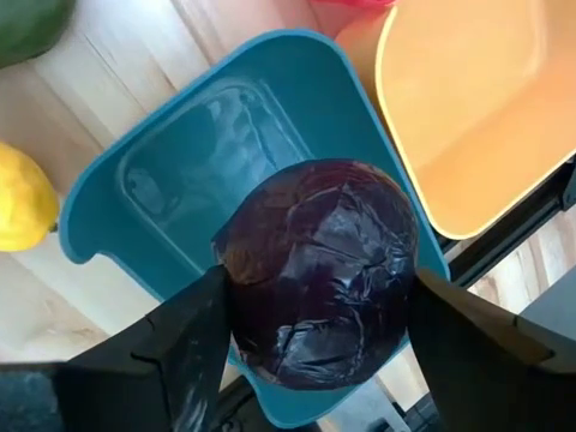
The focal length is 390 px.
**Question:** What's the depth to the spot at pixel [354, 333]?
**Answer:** 89 mm

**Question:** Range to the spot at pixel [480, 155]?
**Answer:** 286 mm

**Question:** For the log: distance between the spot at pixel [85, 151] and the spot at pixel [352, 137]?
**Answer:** 146 mm

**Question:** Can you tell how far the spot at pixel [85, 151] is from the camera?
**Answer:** 212 mm

